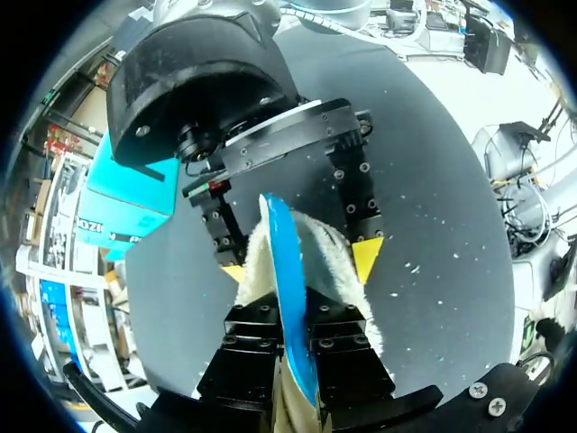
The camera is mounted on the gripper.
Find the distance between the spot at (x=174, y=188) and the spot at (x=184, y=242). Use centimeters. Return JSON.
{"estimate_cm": 10.0}
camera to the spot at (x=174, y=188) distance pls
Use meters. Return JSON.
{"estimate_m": 0.261}
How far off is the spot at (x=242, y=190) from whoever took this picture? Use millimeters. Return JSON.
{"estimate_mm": 199}
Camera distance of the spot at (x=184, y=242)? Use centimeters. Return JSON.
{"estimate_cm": 22.7}
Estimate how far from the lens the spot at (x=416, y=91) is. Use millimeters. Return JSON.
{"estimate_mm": 143}
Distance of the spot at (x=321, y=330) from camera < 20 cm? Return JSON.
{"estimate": true}
